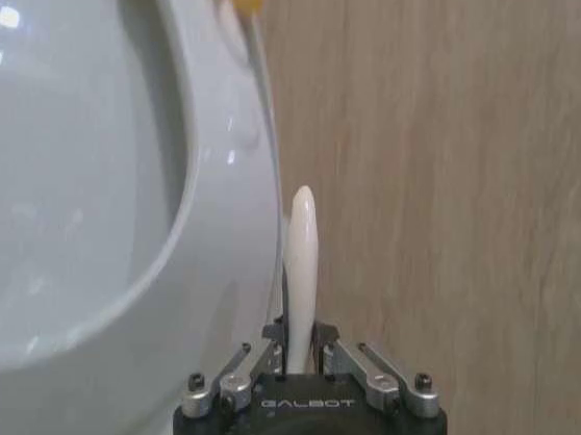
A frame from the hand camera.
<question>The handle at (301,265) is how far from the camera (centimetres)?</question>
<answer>20.6 cm</answer>
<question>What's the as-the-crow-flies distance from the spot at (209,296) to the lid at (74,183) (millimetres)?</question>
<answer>113 mm</answer>
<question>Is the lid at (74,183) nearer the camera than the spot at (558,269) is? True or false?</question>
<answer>true</answer>
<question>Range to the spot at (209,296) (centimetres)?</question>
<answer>24.8 cm</answer>
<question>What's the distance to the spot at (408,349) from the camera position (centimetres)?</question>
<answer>50.5 cm</answer>
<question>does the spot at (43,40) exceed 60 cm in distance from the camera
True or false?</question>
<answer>false</answer>
